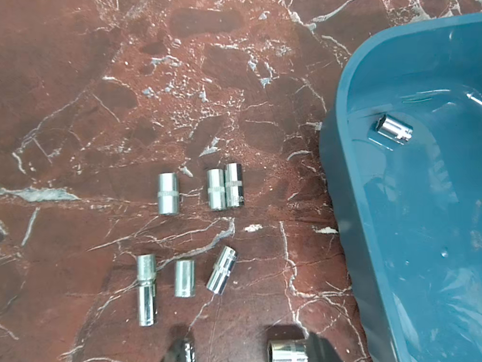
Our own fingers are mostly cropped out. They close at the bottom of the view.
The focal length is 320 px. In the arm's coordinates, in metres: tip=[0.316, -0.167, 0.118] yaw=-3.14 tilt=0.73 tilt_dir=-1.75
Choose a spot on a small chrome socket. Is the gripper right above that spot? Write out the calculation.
Small chrome socket: pixel (225, 260)
Where the gripper would land: (222, 302)
Error right in the picture ≈ 0.001 m
Error up in the picture ≈ 0.023 m
Picture right, in the arm's axes = (cos(yaw), sin(yaw)) = (cos(-3.14), sin(-3.14)) = (-1.000, -0.002)
Picture up, in the arm's axes = (-sin(yaw), cos(yaw)) = (0.002, -1.000)
Move = error right * picture right + error up * picture up = 0.001 * (-1.000, -0.002) + 0.023 * (0.002, -1.000) = (-0.001, -0.023) m
Goal = tip + move = (0.316, -0.167) + (-0.001, -0.023) = (0.315, -0.190) m
Distance to move = sqrt((-0.001)^2 + (-0.023)^2) = 0.023 m
Lined up (within 0.02 m)? 0.023 >= 0.02, so no
